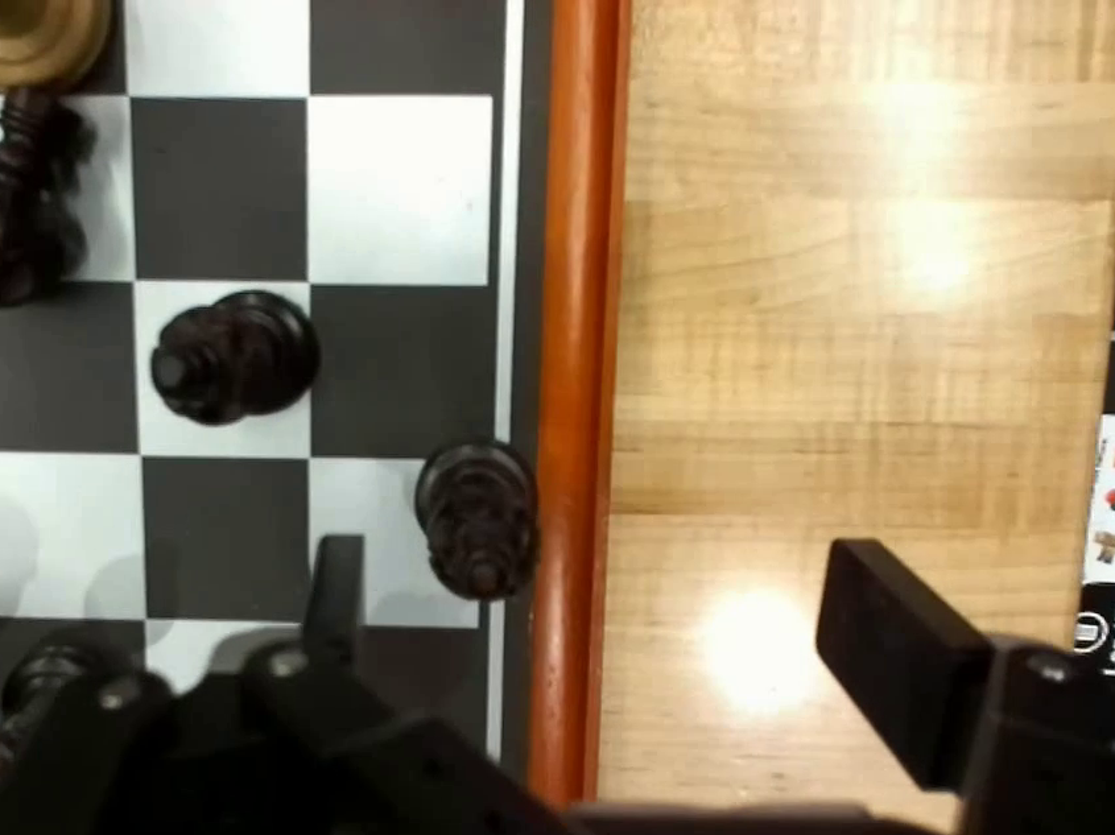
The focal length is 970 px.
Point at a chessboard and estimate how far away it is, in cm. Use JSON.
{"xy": [310, 169], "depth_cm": 21.2}
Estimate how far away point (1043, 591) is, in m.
0.239
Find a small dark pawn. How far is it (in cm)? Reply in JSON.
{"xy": [235, 360], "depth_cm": 16.9}
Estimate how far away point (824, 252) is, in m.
0.227
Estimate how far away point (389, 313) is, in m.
0.216
